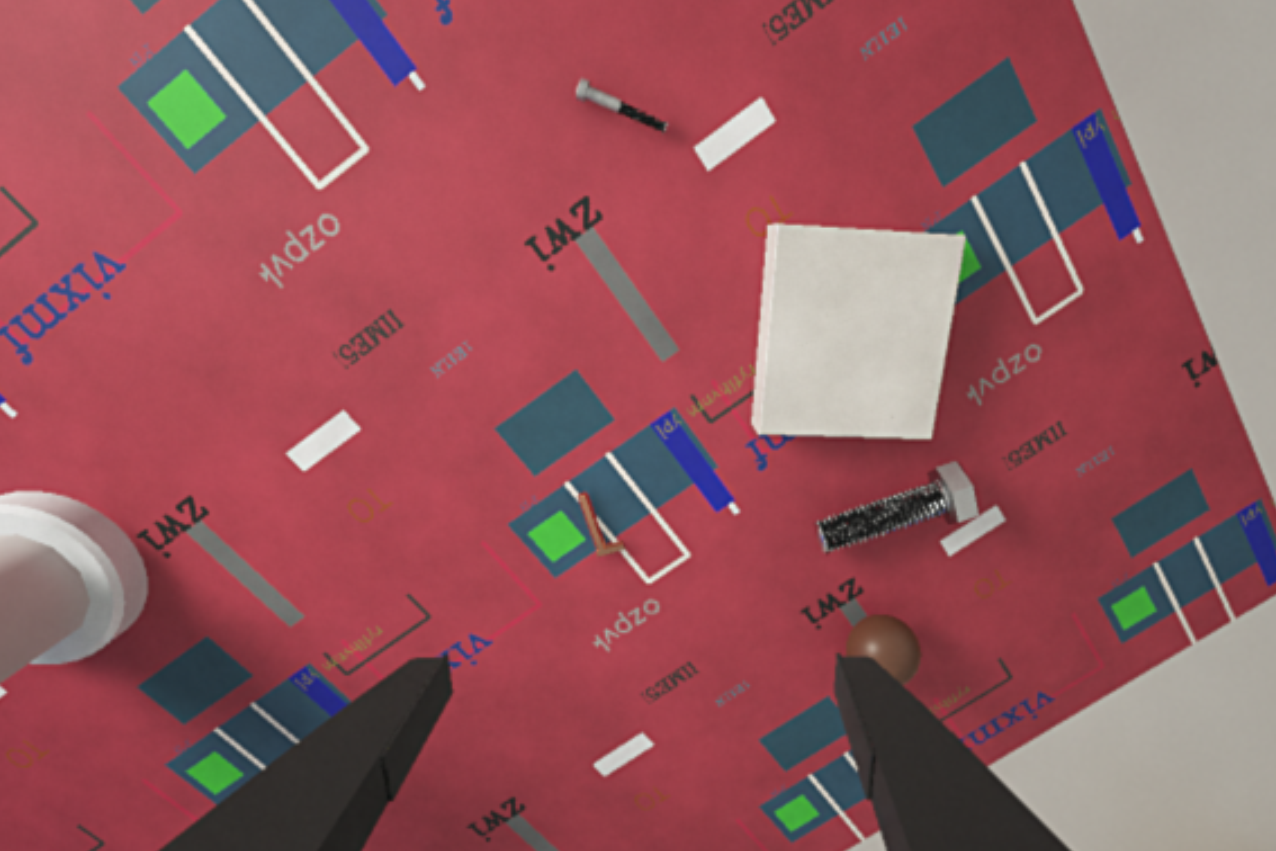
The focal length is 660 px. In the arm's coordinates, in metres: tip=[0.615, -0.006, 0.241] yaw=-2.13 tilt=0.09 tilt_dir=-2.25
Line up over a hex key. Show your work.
Hex key: at (597, 530)
Going straight down, the gripper lands at: (638, 384)
Gap right in the picture ≈ -0.026 m
Gap up in the picture ≈ -0.080 m
Picture right, in the arm's axes = (cos(yaw), sin(yaw)) = (cos(-2.13), sin(-2.13)) = (-0.531, -0.848)
Picture up, in the arm's axes = (-sin(yaw), cos(yaw)) = (0.848, -0.531)
Move = gap right * picture right + gap up * picture up = -0.026 * (-0.531, -0.848) + (-0.080) * (0.848, -0.531) = (-0.054, 0.065) m
New position = tip + move = (0.615, -0.006) + (-0.054, 0.065) = (0.561, 0.059) m
Distance to move = sqrt((-0.054)^2 + 0.065^2) = 0.085 m
Already lined up (within 0.02 m)? 0.085 >= 0.02, so no
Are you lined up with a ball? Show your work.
Ball: at (885, 645)
Going straight down, the gripper lands at: (638, 384)
Gap right in the picture ≈ 0.131 m
Gap up in the picture ≈ -0.143 m
Picture right, in the arm's axes = (cos(yaw), sin(yaw)) = (cos(-2.13), sin(-2.13)) = (-0.531, -0.848)
Picture up, in the arm's axes = (-sin(yaw), cos(yaw)) = (0.848, -0.531)
Move = gap right * picture right + gap up * picture up = 0.131 * (-0.531, -0.848) + (-0.143) * (0.848, -0.531) = (-0.191, -0.035) m
New position = tip + move = (0.615, -0.006) + (-0.191, -0.035) = (0.424, -0.041) m
Distance to move = sqrt((-0.191)^2 + (-0.035)^2) = 0.194 m
Lined up (within 0.02 m)? 0.194 >= 0.02, so no
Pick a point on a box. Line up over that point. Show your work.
Box: at (854, 332)
Going straight down, the gripper lands at: (638, 384)
Gap right in the picture ≈ 0.106 m
Gap up in the picture ≈ 0.027 m
Picture right, in the arm's axes = (cos(yaw), sin(yaw)) = (cos(-2.13), sin(-2.13)) = (-0.531, -0.848)
Picture up, in the arm's axes = (-sin(yaw), cos(yaw)) = (0.848, -0.531)
Move = gap right * picture right + gap up * picture up = 0.106 * (-0.531, -0.848) + 0.027 * (0.848, -0.531) = (-0.033, -0.104) m
New position = tip + move = (0.615, -0.006) + (-0.033, -0.104) = (0.582, -0.110) m
Distance to move = sqrt((-0.033)^2 + (-0.104)^2) = 0.109 m
Already lined up (within 0.02 m)? 0.109 >= 0.02, so no
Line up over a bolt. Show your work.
Bolt: at (617, 104)
Going straight down, the gripper lands at: (638, 384)
Gap right in the picture ≈ -0.005 m
Gap up in the picture ≈ 0.129 m
Picture right, in the arm's axes = (cos(yaw), sin(yaw)) = (cos(-2.13), sin(-2.13)) = (-0.531, -0.848)
Picture up, in the arm's axes = (-sin(yaw), cos(yaw)) = (0.848, -0.531)
Move = gap right * picture right + gap up * picture up = -0.005 * (-0.531, -0.848) + 0.129 * (0.848, -0.531) = (0.112, -0.064) m
New position = tip + move = (0.615, -0.006) + (0.112, -0.064) = (0.727, -0.070) m
Distance to move = sqrt(0.112^2 + (-0.064)^2) = 0.129 m
Already lined up (within 0.02 m)? 0.129 >= 0.02, so no
